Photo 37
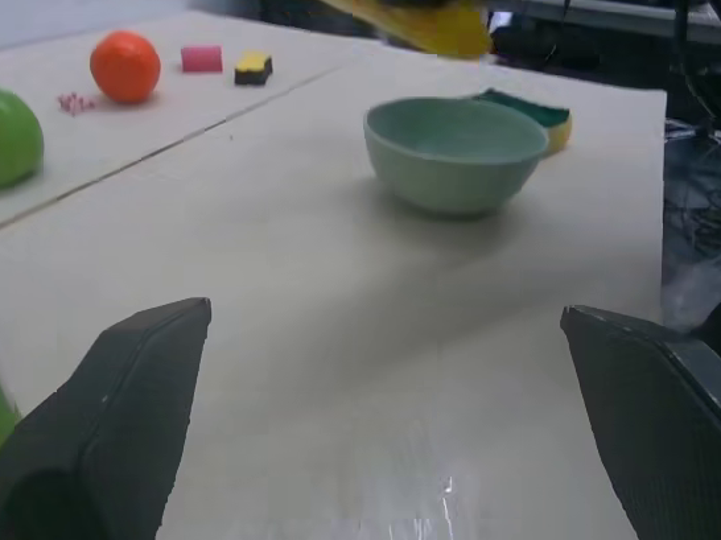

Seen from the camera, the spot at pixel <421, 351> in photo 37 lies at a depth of 0.254 metres.
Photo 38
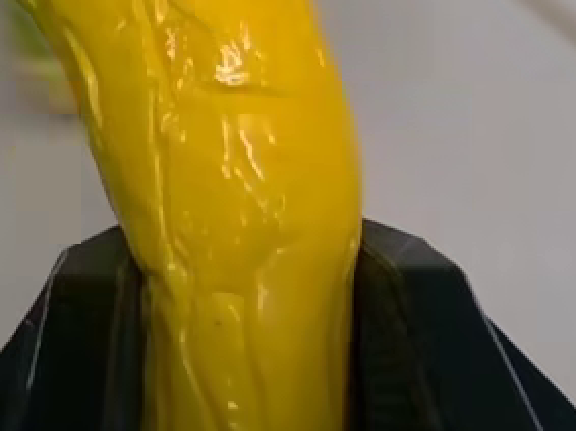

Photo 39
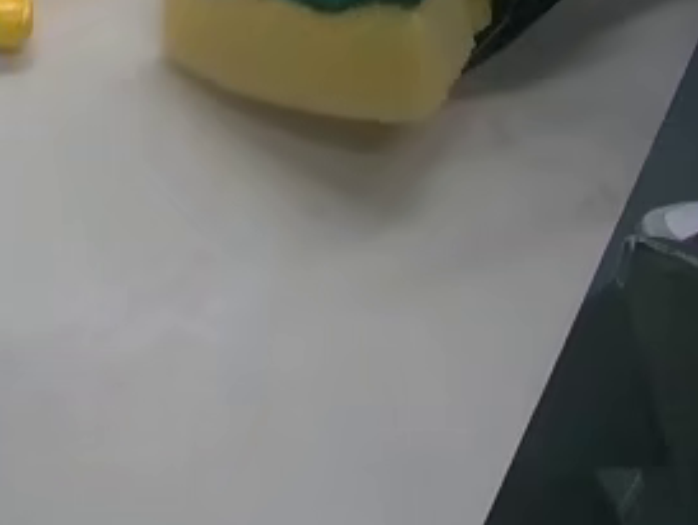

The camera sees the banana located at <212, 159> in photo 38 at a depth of 0.074 metres.
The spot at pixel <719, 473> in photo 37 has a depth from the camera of 0.061 metres.
